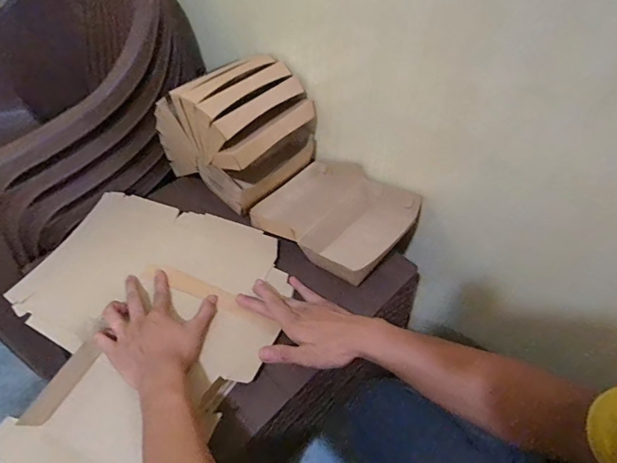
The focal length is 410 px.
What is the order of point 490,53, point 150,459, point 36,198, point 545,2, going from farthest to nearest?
point 36,198, point 490,53, point 545,2, point 150,459

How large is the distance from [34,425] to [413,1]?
0.675 metres

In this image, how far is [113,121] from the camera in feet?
2.290

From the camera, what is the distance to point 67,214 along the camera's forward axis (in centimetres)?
67.7

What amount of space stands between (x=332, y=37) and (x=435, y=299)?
497 mm

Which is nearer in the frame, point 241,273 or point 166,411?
point 166,411

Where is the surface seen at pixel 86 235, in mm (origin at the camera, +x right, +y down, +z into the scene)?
(-369, 7, 668)

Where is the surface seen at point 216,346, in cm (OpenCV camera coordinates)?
(-12.3, 15.4, 53.8)

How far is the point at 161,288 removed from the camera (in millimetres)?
582

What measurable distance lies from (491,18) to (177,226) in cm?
52.8

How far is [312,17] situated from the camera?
2.042ft

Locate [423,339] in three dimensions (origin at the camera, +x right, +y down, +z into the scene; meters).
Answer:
(0.137, 0.129, 0.485)

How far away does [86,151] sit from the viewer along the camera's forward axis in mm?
686

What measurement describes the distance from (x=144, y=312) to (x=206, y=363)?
109 mm

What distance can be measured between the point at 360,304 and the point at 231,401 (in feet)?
0.732

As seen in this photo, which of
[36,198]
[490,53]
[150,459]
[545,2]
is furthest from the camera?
[36,198]

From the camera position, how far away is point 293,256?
2.079ft

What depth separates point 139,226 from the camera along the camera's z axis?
67.3 centimetres

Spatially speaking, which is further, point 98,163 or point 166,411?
point 98,163

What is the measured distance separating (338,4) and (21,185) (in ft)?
1.844

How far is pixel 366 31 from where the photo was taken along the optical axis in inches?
22.85

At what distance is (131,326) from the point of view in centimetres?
52.7

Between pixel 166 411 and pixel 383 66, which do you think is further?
pixel 383 66
